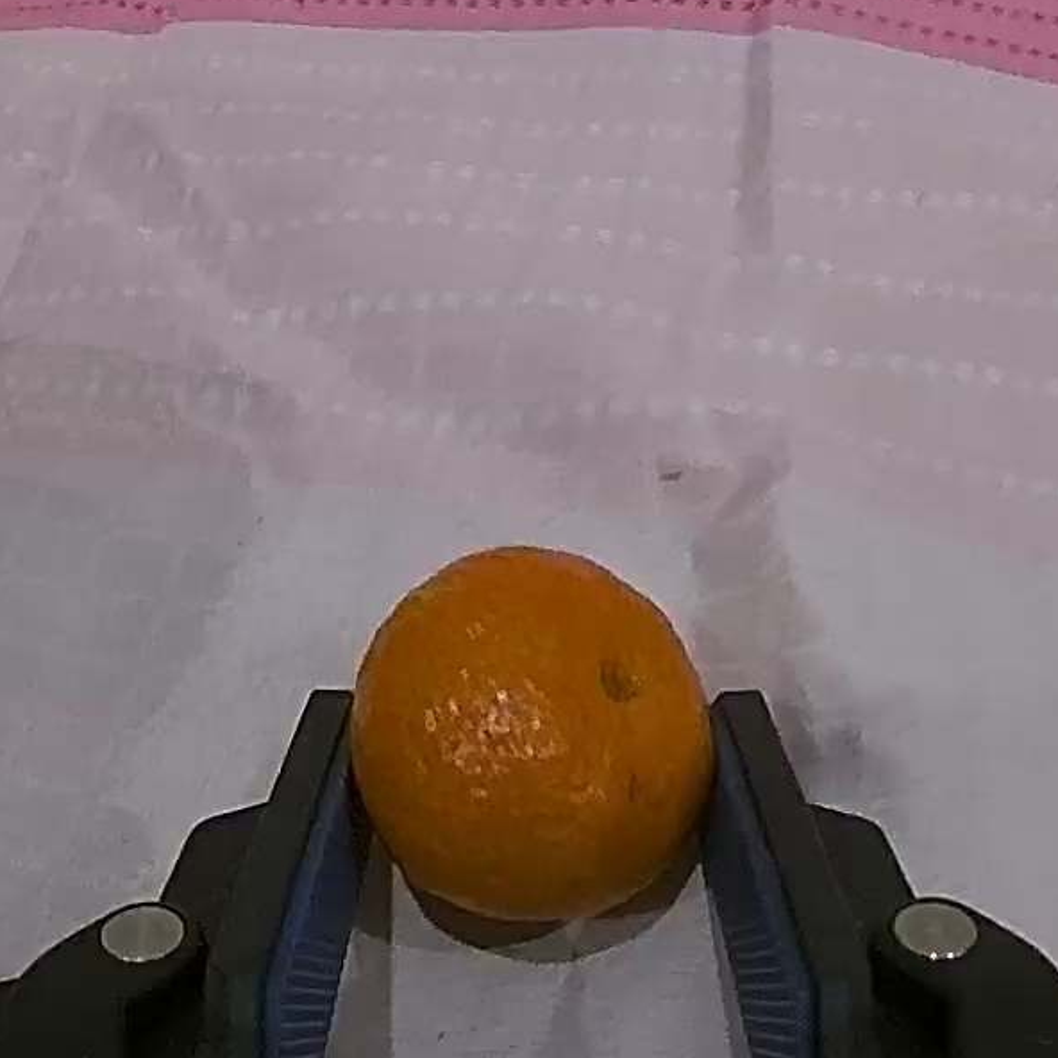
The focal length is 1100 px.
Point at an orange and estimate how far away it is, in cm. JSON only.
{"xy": [533, 730], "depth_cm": 9.8}
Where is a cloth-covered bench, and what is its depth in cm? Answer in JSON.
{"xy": [899, 372], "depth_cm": 16.3}
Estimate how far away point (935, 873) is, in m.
0.112
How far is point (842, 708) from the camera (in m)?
0.126
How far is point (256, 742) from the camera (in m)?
0.129
